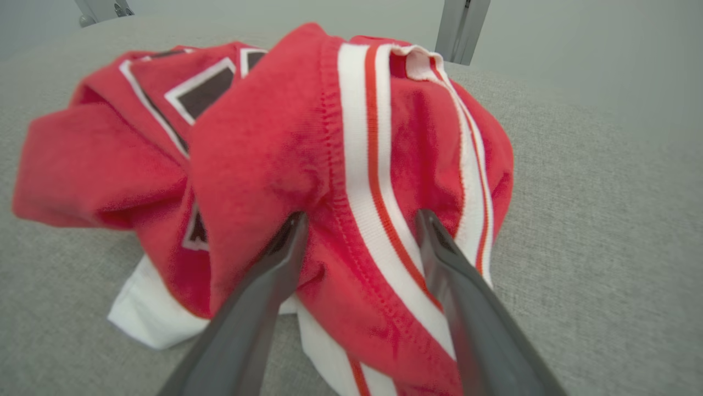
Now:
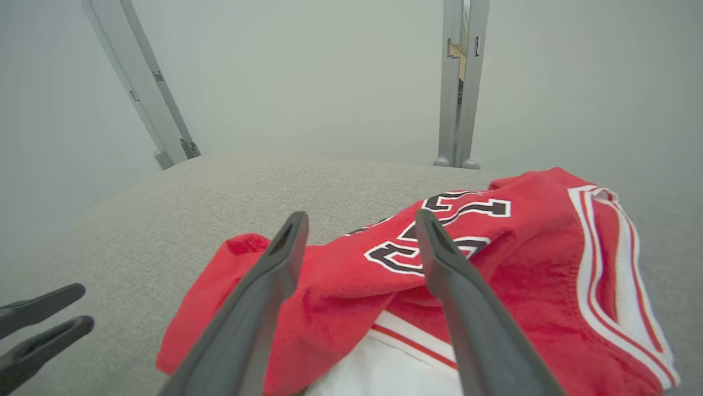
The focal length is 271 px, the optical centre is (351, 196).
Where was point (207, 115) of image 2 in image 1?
out of view
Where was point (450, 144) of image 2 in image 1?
[450, 43]
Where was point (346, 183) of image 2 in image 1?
hidden
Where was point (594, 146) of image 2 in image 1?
[614, 68]
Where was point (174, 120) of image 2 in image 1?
out of view
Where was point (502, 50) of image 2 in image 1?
out of view
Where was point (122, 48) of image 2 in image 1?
out of view
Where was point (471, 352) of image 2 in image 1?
on the gripper
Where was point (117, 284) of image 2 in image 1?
out of view
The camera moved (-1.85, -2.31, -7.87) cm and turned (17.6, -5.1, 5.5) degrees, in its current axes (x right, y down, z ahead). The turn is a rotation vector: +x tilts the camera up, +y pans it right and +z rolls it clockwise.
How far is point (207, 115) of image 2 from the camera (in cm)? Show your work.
Match in image 1: out of view, so can't triangulate
Depth by eye ≈ 97.1 cm
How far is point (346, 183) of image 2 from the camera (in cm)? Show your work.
Match in image 1: hidden, so can't triangulate
Depth by eye ≈ 36.7 cm
